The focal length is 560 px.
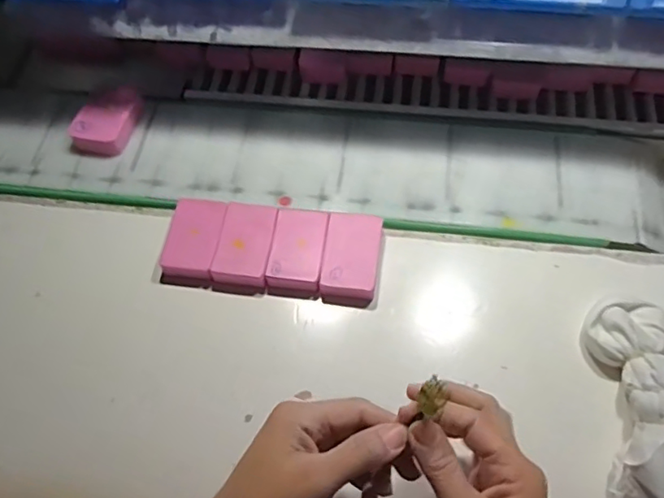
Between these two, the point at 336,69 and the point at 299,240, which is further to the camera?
the point at 336,69

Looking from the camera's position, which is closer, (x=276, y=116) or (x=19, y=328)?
(x=19, y=328)

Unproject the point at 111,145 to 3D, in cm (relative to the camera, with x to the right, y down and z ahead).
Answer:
(-20.0, -9.3, 52.0)

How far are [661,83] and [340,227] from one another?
1.135 ft

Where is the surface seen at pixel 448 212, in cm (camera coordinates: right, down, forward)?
(9.9, -3.0, 48.3)

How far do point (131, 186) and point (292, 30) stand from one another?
0.197 metres

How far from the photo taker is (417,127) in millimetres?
543

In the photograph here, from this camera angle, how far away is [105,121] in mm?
527

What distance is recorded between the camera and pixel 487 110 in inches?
21.69

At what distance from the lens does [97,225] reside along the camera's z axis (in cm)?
49.2

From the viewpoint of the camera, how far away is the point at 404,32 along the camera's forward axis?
457 millimetres

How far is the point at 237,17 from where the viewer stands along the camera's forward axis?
47.1 cm

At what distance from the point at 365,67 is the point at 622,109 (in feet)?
0.821

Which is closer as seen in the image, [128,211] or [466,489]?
[466,489]

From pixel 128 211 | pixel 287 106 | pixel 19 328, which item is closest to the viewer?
pixel 19 328

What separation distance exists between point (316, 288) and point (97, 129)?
255 millimetres

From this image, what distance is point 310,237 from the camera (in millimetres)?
463

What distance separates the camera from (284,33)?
463 mm

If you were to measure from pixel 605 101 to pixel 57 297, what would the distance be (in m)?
0.531

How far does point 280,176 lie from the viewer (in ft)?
1.674

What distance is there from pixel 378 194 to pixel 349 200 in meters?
0.026

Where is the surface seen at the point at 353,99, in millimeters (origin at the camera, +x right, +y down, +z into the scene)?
(21, -147, 572)

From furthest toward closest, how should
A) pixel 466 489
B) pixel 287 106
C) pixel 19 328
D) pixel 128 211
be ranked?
pixel 287 106
pixel 128 211
pixel 19 328
pixel 466 489
